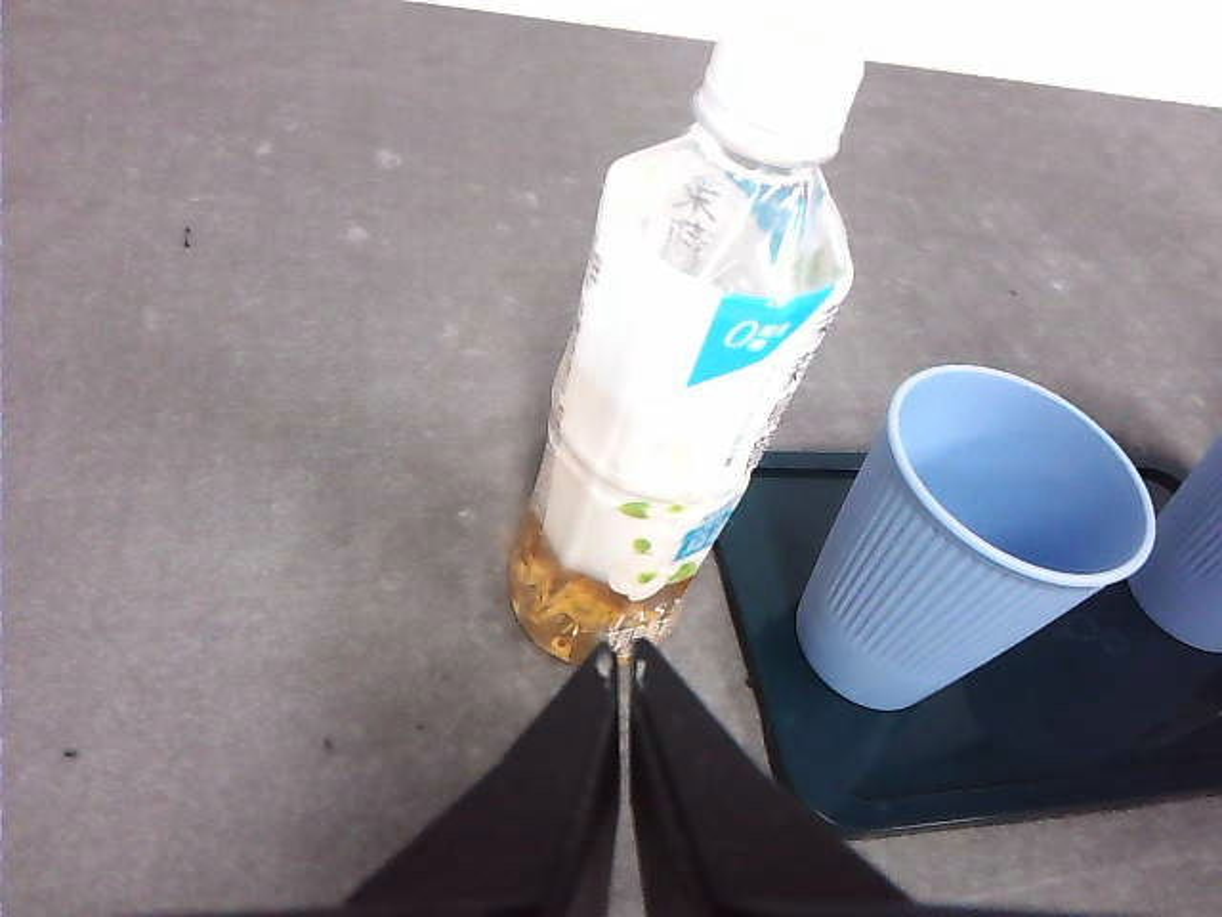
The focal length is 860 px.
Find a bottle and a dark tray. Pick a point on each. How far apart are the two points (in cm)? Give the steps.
Bottle: pixel (718, 272), depth ≈ 18.0 cm
Dark tray: pixel (1096, 715), depth ≈ 33.5 cm
Difference in the image plane ≈ 21.2 cm
Depth difference = 33.5 - 18.0 = 15.5 cm
Straight-line distance = √(difference in the image plane² + depth difference²) = √(21.2² + 15.5²) = 26.3 cm
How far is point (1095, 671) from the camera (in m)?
0.35
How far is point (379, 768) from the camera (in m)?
0.27
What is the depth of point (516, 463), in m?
0.36
